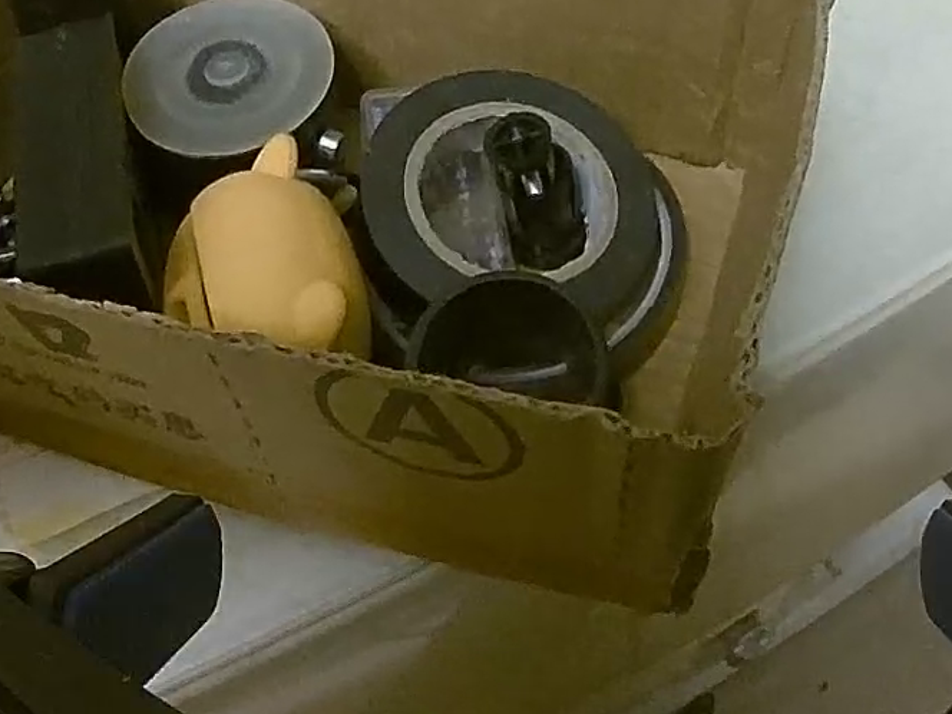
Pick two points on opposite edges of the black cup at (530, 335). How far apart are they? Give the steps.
Actual size: about 3.6 cm
Opposite edges: (426, 312), (610, 354)
Size in pixels = sqrt((610 - 426)^2 + (354 - 312)^2) = 189 px
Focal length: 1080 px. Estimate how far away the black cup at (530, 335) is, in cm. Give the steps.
Depth = focal length * actual size / size in pixels = 1080 * 3.6 / 189 = 20.6 cm
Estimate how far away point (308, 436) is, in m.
0.196
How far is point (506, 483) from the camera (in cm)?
18.8
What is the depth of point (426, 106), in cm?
26.5
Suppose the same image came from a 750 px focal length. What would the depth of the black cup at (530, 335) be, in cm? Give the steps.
Depth = focal length * actual size / size in pixels = 750 * 3.6 / 189 = 14.3 cm
